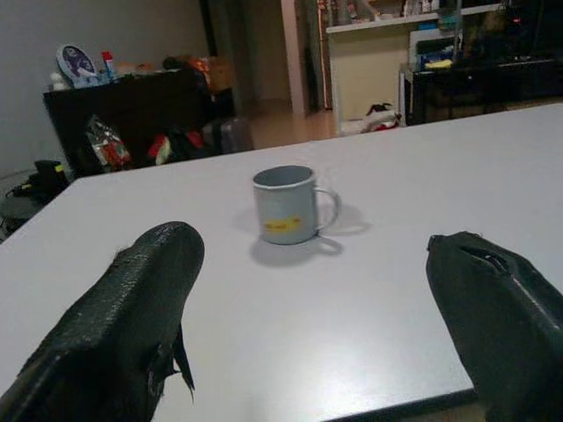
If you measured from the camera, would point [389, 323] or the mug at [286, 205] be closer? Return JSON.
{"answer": "point [389, 323]"}
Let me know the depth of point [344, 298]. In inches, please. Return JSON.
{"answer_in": 13.2}
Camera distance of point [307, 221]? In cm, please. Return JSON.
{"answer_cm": 40.6}
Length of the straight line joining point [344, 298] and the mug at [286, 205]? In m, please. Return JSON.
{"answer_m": 0.117}
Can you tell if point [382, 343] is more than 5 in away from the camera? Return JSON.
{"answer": true}
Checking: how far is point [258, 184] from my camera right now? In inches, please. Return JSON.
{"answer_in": 16.8}
